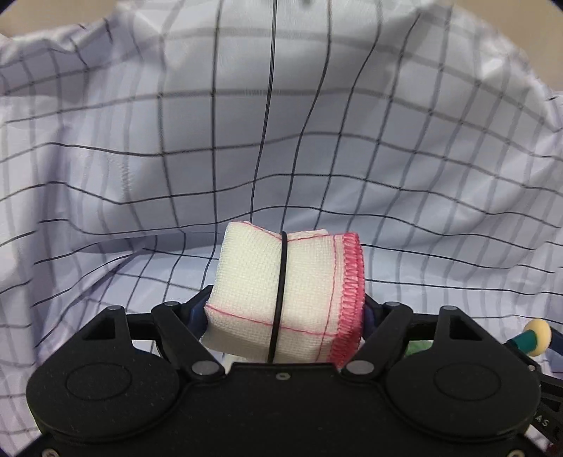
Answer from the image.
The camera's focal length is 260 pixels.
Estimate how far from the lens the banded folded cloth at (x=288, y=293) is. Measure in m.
The banded folded cloth at (x=288, y=293) sits about 0.127 metres away.

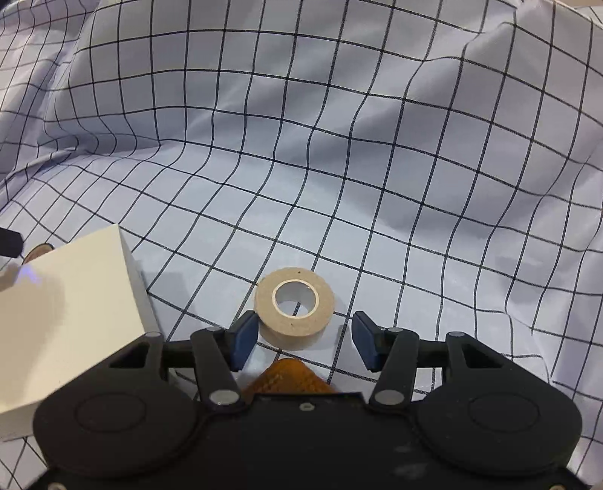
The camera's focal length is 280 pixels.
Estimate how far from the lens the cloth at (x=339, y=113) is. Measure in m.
The cloth at (x=339, y=113) sits about 0.191 metres away.

